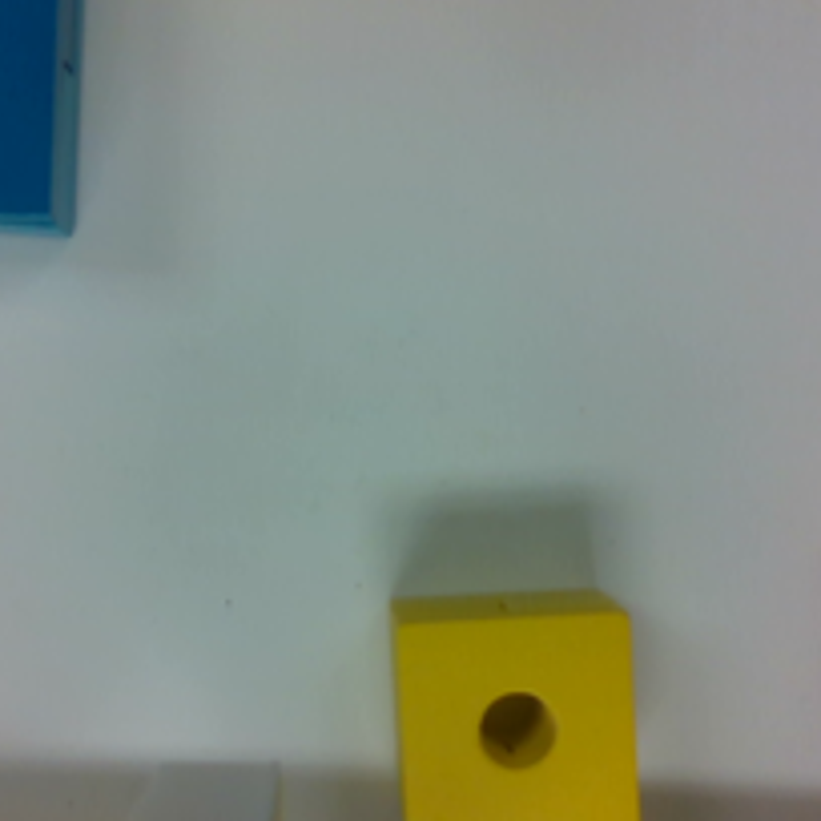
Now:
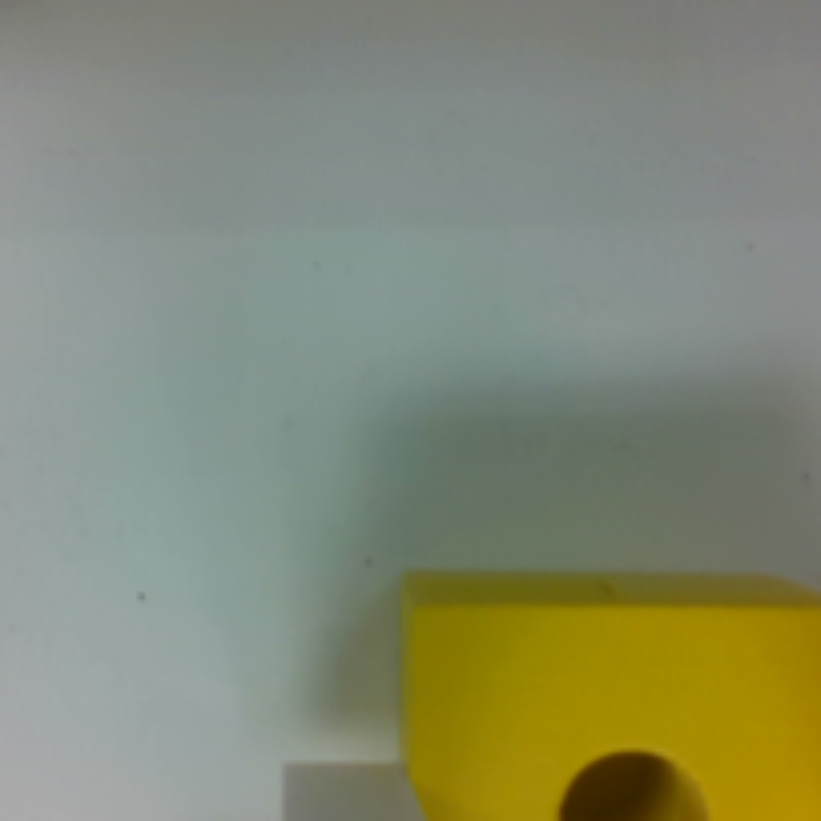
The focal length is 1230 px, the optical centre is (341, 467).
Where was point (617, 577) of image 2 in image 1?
[523, 596]
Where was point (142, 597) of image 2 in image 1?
[252, 601]
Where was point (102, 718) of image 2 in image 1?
[228, 669]
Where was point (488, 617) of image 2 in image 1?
[443, 621]
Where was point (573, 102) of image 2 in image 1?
[505, 322]
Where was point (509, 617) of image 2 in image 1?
[454, 621]
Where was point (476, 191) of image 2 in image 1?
[448, 372]
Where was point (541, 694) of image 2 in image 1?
[470, 662]
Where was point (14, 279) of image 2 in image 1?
[183, 420]
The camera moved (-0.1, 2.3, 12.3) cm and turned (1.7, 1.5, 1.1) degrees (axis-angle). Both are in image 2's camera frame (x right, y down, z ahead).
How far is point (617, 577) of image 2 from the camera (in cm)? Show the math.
Match in image 1: (523, 596)
Lens distortion: small
Corrected for the turn = (523, 596) rotated by (-1.7, -1.5, -1.1) degrees = (494, 629)
Shift in x = 494 - 617 = -123 px
Pixels from centre = 494 - 341 = 153 px
Depth = (focal length · move right - pixels from centre · move ahead) / shift = (1230 · (-0.1) - 153 · 12.3) / (-123) = (-123 - 1881.9) / (-123) = -2004.9 / (-123) = 16.3 cm
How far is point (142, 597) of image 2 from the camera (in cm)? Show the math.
Match in image 1: (252, 601)
Lens distortion: small
Corrected for the turn = (252, 601) rotated by (-1.7, -1.5, -1.1) degrees = (222, 640)
Shift in x = 222 - 142 = 80 px
Pixels from centre = 222 - 341 = -119 px
Depth = (focal length · move right - pixels from centre · move ahead) / shift = (1230 · (-0.1) - (-119) · 12.3) / 80 = (-123 - (-1463.7)) / 80 = 1340.7 / 80 = 16.8 cm
